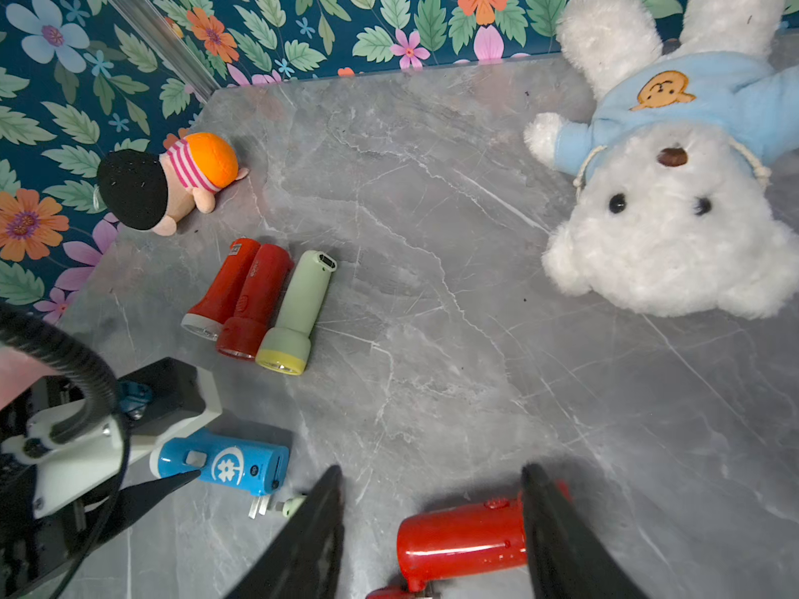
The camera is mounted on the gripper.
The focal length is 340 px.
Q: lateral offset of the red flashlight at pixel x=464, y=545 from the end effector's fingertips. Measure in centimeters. Right by 2.5 centimeters.
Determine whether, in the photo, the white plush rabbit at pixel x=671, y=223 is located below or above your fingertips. Above.
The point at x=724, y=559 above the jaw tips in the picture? No.
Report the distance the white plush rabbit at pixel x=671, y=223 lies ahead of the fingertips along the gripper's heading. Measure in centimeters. 13.7 centimeters.
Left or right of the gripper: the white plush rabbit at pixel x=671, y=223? Right.
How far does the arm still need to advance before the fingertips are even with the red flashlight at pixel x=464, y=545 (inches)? 2.5 inches.
